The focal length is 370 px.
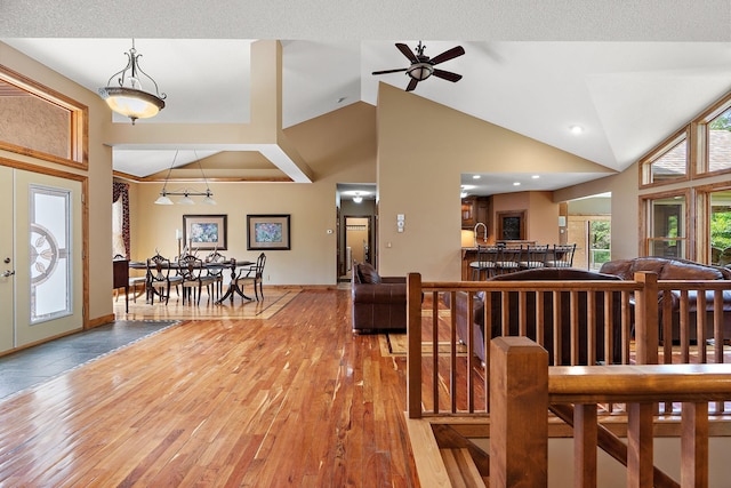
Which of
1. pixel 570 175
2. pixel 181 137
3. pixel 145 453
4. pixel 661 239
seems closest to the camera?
pixel 145 453

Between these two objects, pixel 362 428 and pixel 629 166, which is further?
pixel 629 166

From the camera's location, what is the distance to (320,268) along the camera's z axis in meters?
9.06

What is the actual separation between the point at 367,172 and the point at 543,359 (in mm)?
8579

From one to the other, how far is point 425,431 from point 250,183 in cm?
780

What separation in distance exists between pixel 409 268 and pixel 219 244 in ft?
15.6

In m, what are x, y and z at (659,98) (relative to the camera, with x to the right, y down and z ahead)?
(3.98, -1.96, 5.02)

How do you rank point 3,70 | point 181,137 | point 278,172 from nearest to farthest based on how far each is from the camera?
point 3,70
point 181,137
point 278,172

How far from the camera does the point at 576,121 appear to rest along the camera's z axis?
6.04m

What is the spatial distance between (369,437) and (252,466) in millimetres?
686

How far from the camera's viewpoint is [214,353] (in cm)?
389

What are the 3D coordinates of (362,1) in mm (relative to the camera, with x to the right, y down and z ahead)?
(-15, -1248, 1912)

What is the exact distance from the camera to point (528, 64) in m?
5.26

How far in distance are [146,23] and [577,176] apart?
7704 millimetres

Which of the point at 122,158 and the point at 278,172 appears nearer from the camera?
the point at 122,158

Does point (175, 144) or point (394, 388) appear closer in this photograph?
point (394, 388)

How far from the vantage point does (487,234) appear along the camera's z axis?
10625 millimetres

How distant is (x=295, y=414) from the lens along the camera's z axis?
2562 millimetres

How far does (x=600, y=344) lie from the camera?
3.34 metres

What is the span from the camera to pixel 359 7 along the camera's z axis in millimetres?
1960

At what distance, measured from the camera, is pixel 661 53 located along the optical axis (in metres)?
4.31

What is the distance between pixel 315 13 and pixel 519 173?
6.18 metres

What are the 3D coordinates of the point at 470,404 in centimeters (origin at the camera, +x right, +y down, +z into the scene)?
(66, 101, 233)
